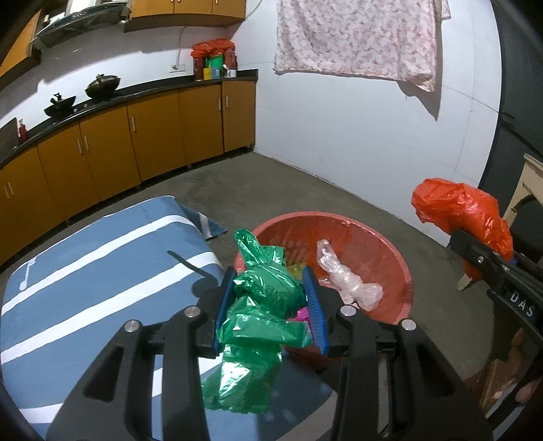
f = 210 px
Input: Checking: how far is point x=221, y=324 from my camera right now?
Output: 72 millimetres
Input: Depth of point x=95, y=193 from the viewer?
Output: 1151 millimetres
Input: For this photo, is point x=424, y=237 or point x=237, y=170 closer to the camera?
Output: point x=424, y=237
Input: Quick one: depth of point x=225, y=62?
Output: 1585 millimetres
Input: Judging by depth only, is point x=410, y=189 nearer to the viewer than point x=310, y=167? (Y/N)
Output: Y
